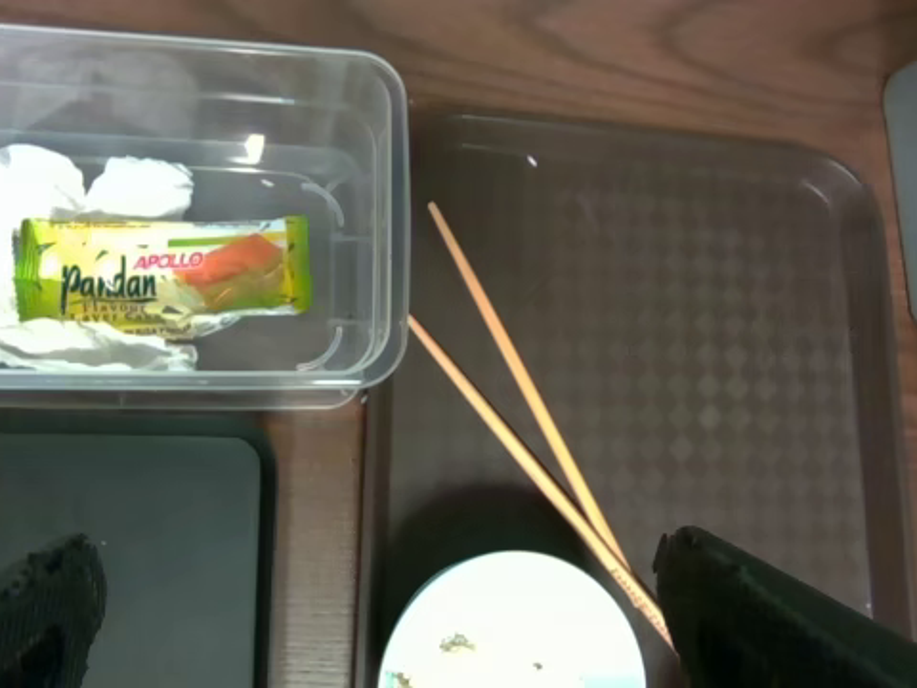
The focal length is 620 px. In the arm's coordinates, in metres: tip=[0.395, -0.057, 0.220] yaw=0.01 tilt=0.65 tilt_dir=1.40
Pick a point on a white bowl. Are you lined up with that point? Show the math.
White bowl: at (512, 622)
Going straight down, the gripper lands at: (311, 488)
Gap right in the image ≈ 0.099 m
Gap up in the image ≈ -0.064 m
Image right, in the arm's axes = (cos(yaw), sin(yaw)) = (cos(0.01), sin(0.01)) = (1.000, 0.010)
Image up, in the arm's axes = (-sin(yaw), cos(yaw)) = (-0.010, 1.000)
Move = gap right × image right + gap up × image up = 0.099 × (1.000, 0.010) + (-0.064) × (-0.010, 1.000) = (0.100, -0.063) m
Goal = tip + move = (0.395, -0.057) + (0.100, -0.063) = (0.495, -0.120) m
Length of the move = √(0.100² + (-0.063)²) = 0.118 m
Lined up (within 0.02 m)? 0.118 ≥ 0.02, so no
